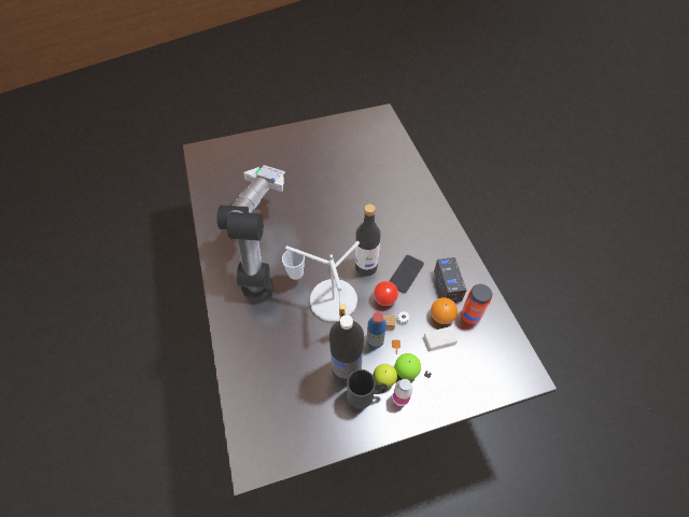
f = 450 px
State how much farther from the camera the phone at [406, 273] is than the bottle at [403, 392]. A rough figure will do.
about 31 cm
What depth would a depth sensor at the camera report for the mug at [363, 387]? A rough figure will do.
about 128 cm
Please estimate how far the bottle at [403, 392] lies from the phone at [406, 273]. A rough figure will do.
about 44 cm
